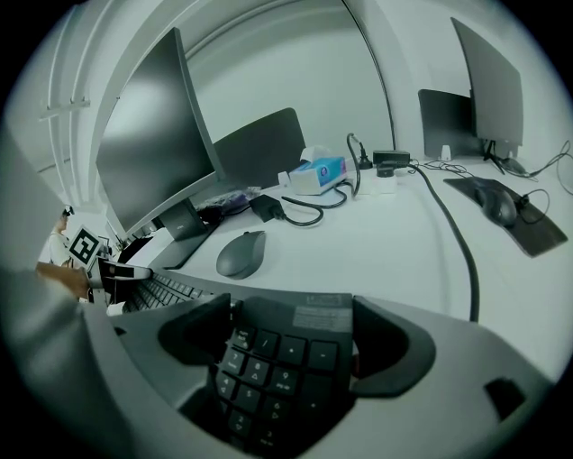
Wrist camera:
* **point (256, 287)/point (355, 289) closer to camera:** Point (355, 289)
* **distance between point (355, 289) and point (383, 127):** 81 centimetres
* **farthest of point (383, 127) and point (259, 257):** Point (383, 127)
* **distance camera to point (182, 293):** 12 centimetres
